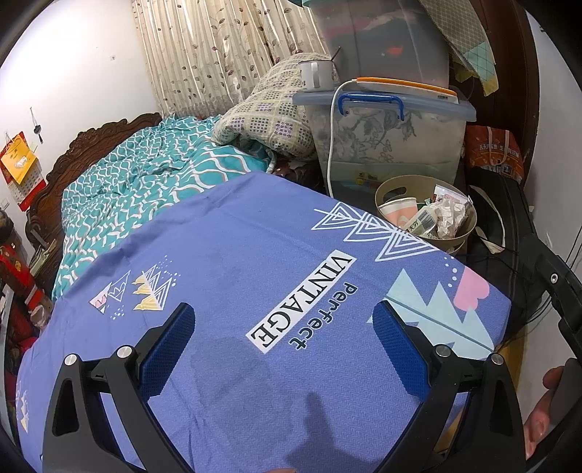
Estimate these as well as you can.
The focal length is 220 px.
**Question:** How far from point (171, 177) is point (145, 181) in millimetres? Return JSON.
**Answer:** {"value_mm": 204}

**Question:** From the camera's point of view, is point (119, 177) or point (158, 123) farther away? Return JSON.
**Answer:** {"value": "point (158, 123)"}

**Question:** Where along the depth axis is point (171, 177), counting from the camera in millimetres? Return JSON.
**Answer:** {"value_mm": 894}

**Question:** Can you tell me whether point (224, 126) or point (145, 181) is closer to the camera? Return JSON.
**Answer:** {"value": "point (224, 126)"}

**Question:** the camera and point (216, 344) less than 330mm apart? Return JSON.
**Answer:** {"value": true}

